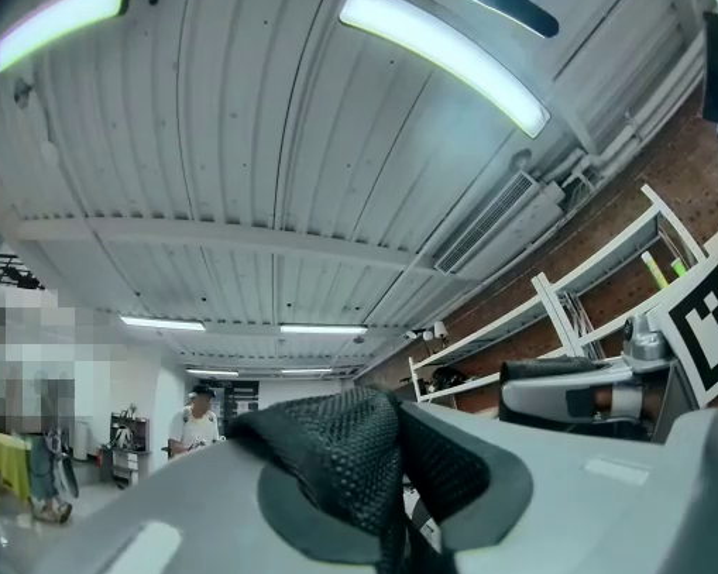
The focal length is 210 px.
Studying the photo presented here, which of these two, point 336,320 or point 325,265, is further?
point 336,320

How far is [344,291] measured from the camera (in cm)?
294.2

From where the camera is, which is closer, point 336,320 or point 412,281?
point 412,281

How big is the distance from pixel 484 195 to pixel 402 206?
0.81 m

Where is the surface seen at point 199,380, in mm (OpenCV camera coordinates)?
(-4153, 2309, 4595)

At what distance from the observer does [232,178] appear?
4.761 feet

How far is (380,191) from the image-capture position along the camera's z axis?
5.583ft

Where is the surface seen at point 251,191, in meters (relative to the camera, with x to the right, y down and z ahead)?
(-0.870, -0.770, 1.577)

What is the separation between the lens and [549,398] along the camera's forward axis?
101 millimetres

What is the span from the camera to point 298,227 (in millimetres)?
1950

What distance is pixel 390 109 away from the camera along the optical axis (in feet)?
3.81

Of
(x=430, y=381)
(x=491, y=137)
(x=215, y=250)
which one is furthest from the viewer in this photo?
(x=430, y=381)

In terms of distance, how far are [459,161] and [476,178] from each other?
25.3 centimetres

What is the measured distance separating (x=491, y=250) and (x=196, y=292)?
362.3 cm

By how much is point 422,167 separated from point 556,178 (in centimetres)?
123.6

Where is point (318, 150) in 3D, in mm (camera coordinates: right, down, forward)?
(-307, -971, 1379)

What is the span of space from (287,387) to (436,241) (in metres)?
4.90

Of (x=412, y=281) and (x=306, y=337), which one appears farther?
(x=306, y=337)

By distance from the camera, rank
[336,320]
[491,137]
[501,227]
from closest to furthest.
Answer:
[491,137] → [501,227] → [336,320]

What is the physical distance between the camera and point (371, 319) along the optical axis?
386.6 centimetres

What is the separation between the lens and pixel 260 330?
3.44 metres

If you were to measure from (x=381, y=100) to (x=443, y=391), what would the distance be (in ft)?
8.95

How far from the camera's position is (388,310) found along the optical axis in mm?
3635
